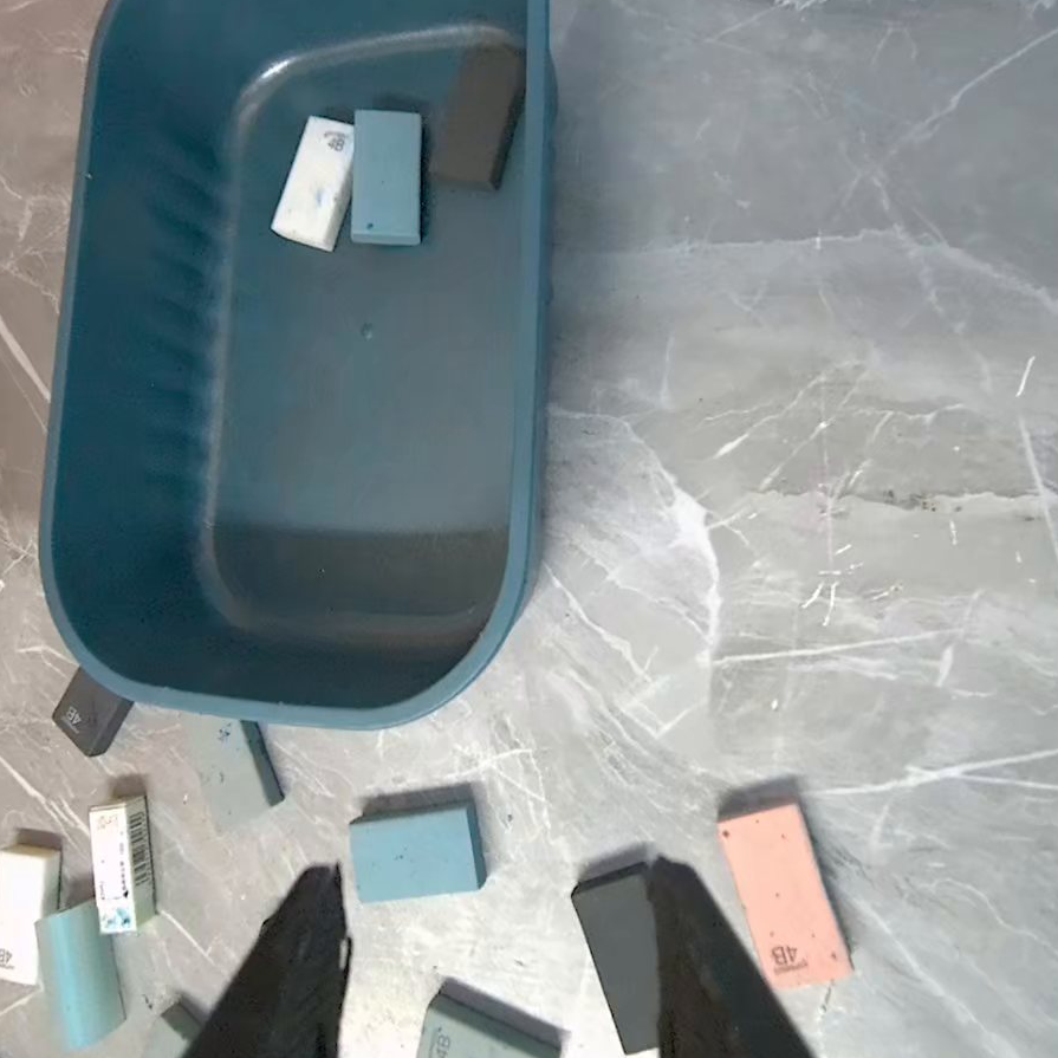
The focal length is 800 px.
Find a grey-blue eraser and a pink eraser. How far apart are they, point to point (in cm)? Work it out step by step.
Grey-blue eraser: at (385, 161), depth ≈ 29.4 cm
Pink eraser: at (764, 841), depth ≈ 23.5 cm
Difference across the image ≈ 24.0 cm
Depth difference = 29.4 − 23.5 = 5.9 cm
Total distance = √(difference across the image² + depth difference²) = √(24.0² + 5.9²) = 24.7 cm
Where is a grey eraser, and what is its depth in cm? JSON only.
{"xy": [607, 900], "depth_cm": 24.7}
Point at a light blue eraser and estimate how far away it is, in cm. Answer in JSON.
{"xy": [70, 943], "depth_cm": 29.8}
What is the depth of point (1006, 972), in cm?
22.2
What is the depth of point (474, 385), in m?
0.284
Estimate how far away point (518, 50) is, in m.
0.289
